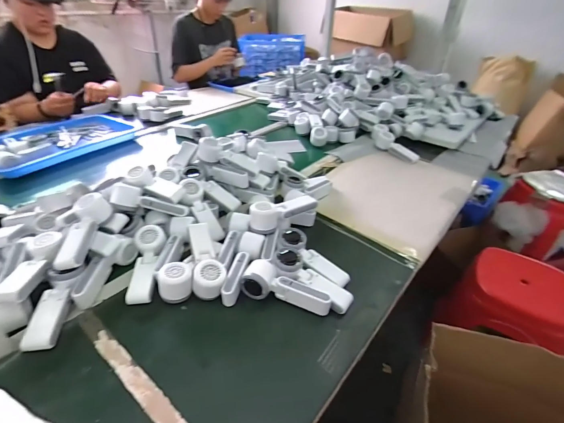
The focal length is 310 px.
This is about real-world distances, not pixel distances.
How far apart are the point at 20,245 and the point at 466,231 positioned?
5.367 feet

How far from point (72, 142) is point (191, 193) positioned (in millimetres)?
719

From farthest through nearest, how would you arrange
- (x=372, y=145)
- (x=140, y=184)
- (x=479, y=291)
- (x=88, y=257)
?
(x=372, y=145)
(x=479, y=291)
(x=140, y=184)
(x=88, y=257)

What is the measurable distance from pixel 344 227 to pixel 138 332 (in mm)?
498

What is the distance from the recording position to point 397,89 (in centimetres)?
137.1

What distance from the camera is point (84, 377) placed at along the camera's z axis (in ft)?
1.51

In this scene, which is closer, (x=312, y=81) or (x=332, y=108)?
(x=332, y=108)

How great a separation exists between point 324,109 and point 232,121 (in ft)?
3.42

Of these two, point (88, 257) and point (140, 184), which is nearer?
point (88, 257)

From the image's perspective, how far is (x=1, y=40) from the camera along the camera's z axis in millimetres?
1361

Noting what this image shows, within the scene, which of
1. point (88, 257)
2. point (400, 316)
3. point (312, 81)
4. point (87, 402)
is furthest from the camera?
point (312, 81)

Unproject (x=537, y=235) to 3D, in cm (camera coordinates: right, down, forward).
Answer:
(107.9, 10.1, 132.5)

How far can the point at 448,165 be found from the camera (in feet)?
3.69

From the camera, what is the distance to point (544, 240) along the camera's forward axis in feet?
4.39

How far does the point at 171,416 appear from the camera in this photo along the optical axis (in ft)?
1.40

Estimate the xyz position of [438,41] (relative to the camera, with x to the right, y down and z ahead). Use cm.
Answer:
(75.8, -82.7, 151.9)

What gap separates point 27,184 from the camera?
0.98 meters

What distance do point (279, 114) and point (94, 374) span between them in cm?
115.0

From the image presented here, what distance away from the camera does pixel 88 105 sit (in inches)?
54.11

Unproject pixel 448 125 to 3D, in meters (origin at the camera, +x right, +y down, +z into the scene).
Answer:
(0.673, -0.349, 1.270)

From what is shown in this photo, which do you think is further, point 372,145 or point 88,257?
point 372,145

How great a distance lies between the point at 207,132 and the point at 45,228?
2.147 feet

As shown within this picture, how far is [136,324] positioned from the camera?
1.770 ft
